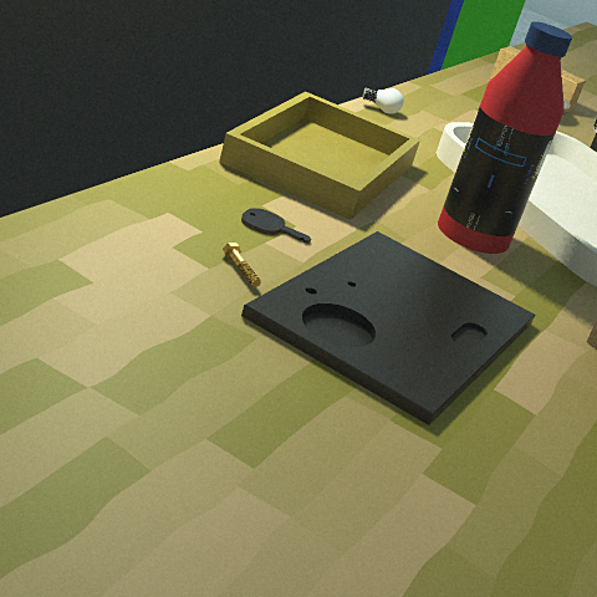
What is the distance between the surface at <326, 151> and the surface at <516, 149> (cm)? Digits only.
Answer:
18
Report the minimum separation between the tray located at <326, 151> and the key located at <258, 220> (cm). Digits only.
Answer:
5
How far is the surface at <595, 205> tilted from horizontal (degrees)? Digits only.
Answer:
0
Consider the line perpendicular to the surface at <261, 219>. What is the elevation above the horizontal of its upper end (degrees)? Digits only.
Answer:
89
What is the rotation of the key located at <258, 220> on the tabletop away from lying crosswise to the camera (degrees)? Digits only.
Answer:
22
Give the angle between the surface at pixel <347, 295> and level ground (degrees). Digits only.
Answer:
0
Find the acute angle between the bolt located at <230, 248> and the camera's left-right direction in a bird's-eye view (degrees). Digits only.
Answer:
63
